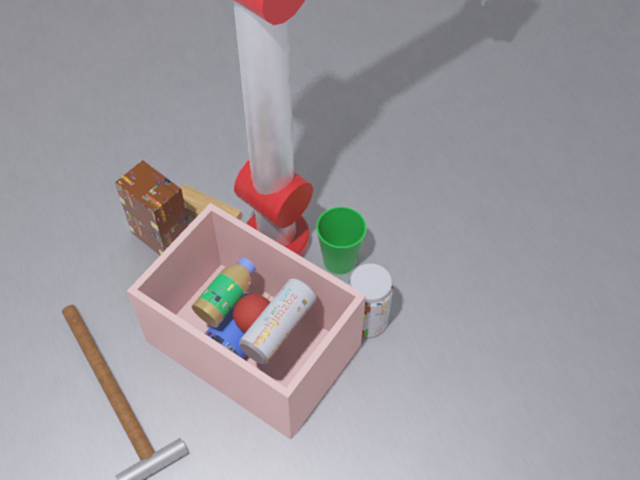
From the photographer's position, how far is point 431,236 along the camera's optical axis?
151.6 cm

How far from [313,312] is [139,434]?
0.338 metres

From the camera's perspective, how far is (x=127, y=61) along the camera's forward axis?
1.756 metres

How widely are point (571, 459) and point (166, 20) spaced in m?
1.222

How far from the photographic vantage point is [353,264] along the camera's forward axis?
145.4 centimetres

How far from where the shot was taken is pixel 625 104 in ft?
5.564

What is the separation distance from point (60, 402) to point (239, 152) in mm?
579

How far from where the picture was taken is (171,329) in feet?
4.133

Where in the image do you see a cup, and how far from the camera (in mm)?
(340, 234), 1472 mm

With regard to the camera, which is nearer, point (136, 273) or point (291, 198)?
point (291, 198)

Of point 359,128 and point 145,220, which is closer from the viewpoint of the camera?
point 145,220

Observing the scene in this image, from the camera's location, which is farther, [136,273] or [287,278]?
[136,273]

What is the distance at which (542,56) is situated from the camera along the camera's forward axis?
177.0cm

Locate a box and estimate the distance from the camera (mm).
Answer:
(152, 206), 1361 mm

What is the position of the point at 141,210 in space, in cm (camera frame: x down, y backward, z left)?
(-4.9, -139.0, 29.9)

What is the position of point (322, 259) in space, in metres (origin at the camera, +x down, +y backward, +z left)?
(0.035, -1.487, -0.004)

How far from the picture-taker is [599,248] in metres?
1.503

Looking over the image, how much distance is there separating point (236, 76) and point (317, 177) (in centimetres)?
31.4

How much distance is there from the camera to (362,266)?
1324 mm
